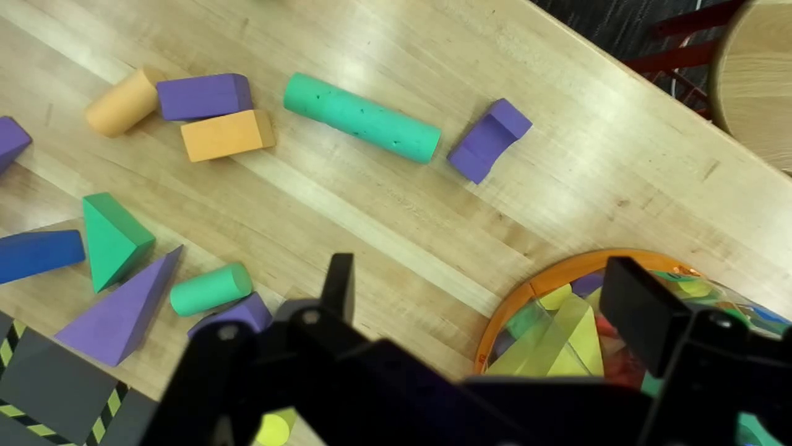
Moving the yellow block at x=226, y=135 the least distance sideways to touch a side border, which border, right or left, would it touch? left
To protect a centred gripper from the purple block at x=207, y=96, on which side should a bumper pad go, left or right? left
